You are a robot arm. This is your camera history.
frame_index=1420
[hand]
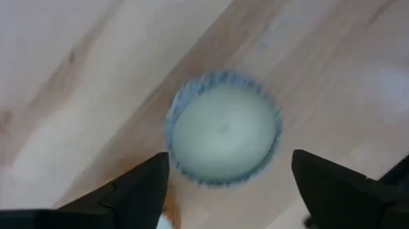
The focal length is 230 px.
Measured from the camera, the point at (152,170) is 0.08 m away.
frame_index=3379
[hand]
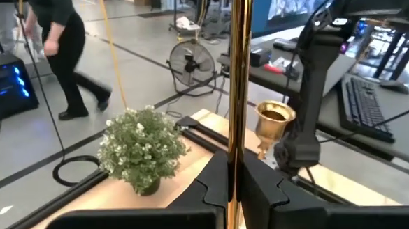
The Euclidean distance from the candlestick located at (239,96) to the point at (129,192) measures 0.55 m.
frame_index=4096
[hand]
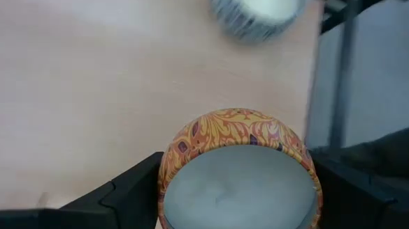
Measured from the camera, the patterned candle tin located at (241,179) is 0.08 m away.
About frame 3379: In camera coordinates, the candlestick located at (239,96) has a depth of 0.09 m.
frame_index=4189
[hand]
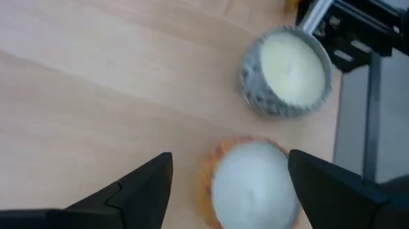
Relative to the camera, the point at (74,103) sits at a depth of 0.14 m.
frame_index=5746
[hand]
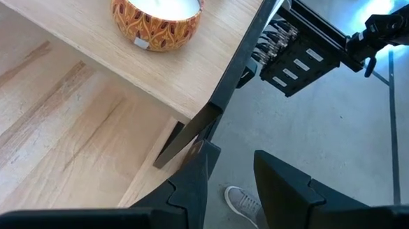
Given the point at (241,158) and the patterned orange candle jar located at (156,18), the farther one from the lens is the point at (241,158).
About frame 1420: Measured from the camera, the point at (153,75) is 0.14 m away.
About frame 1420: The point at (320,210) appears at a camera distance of 0.08 m.
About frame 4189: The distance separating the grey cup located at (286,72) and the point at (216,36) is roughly 0.06 m.
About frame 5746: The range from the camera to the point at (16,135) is 0.25 m.
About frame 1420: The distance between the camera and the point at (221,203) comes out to 0.18 m.
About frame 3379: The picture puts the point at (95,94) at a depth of 2.26 m.
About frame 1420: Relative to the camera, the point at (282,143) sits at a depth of 0.17 m.
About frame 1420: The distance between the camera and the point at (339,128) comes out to 0.17 m.
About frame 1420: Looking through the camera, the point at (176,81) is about 0.14 m away.
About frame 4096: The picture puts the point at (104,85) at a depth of 0.14 m.
